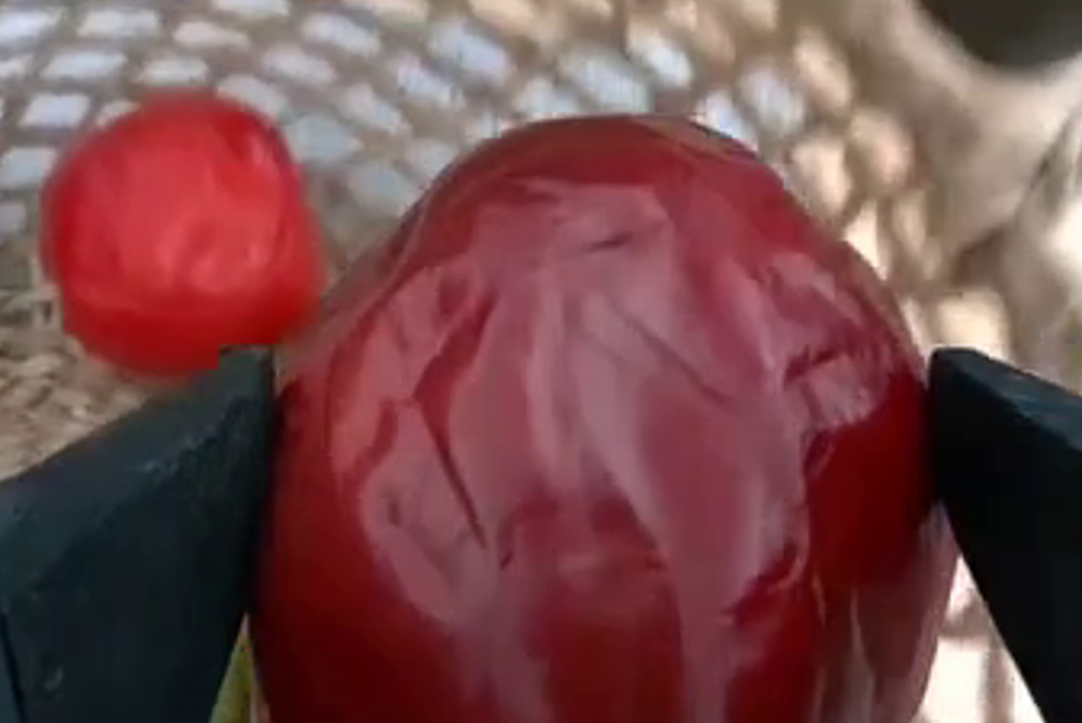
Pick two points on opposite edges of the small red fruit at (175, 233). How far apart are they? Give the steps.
True span ≈ 6.7 cm
Endpoints: (54, 278), (304, 187)
Apparent span = sqrt((304 - 54)^2 + (278 - 187)^2) = 266 px
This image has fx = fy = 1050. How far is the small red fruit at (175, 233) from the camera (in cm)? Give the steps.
Depth = focal length * true span / apparent span = 1050 * 6.7 / 266 = 26.4 cm
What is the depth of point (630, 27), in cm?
25.0
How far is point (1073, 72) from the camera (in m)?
0.45
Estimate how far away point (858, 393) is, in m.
0.09
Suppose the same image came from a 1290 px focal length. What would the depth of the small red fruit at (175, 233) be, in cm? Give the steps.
Depth = focal length * true span / apparent span = 1290 * 6.7 / 266 = 32.5 cm
